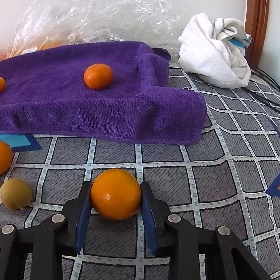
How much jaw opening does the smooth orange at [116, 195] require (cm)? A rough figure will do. Approximately 3 cm.
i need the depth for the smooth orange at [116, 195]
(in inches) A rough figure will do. Roughly 4 in.
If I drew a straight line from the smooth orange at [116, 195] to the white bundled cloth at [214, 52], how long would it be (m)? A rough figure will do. Approximately 0.23 m.
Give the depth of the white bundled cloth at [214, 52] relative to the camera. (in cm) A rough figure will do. The white bundled cloth at [214, 52] sits about 19 cm away.
